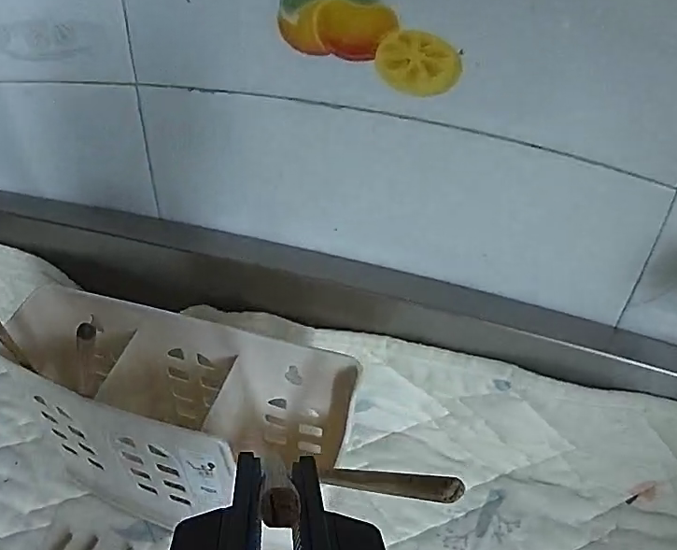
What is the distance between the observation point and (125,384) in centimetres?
29.3

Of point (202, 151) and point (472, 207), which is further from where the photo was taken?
point (202, 151)

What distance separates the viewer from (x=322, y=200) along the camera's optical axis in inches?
14.29

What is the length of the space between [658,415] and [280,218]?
0.951 feet

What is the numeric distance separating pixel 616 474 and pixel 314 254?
0.276 meters

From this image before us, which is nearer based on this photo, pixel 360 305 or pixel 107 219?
pixel 360 305

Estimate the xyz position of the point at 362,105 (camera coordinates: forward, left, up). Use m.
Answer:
(0.312, -0.015, 0.094)

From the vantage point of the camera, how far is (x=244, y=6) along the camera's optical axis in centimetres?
29.0

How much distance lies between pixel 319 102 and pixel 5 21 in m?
0.234

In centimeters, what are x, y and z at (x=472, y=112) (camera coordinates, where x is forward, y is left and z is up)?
(29.5, -7.3, 8.7)

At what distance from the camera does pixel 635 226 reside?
30.4 centimetres

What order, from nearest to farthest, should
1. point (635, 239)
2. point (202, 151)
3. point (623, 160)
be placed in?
point (623, 160), point (635, 239), point (202, 151)

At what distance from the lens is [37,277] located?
442mm

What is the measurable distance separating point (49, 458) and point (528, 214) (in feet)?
1.221

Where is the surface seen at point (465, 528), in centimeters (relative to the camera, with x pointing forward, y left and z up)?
(35.8, -9.0, -16.9)

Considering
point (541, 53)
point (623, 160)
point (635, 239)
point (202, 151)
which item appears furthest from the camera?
point (202, 151)

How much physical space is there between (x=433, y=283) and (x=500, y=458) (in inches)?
5.46

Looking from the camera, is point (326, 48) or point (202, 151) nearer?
point (326, 48)

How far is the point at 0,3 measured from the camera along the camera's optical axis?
0.317m

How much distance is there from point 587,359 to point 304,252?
0.203 m

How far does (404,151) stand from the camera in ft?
1.064

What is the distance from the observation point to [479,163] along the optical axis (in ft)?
1.030

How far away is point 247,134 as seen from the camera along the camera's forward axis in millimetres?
346
